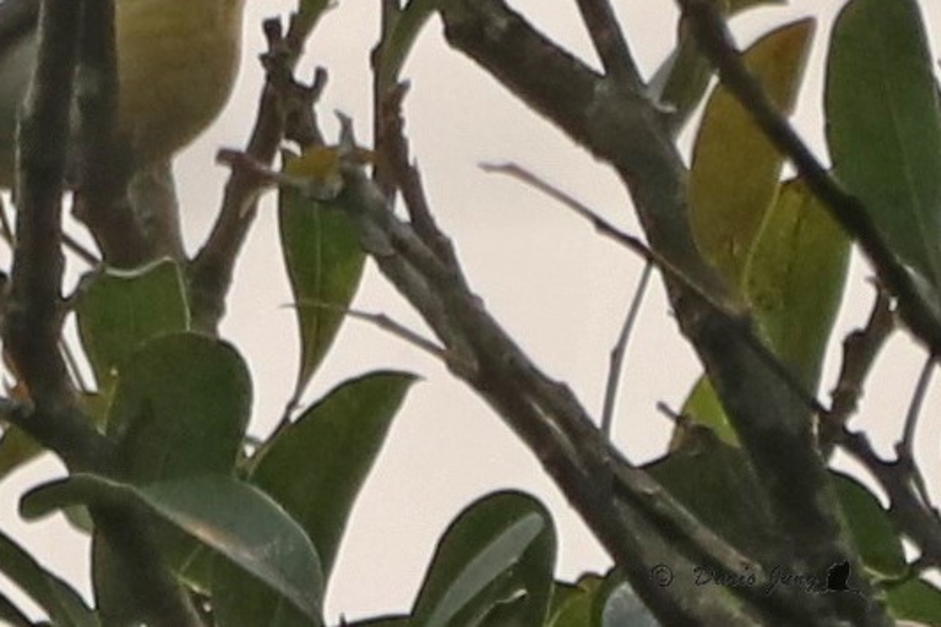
Question: Let me know the depth of the green leaf at (742, 152).
A. 63cm B. 37cm
Answer: A.

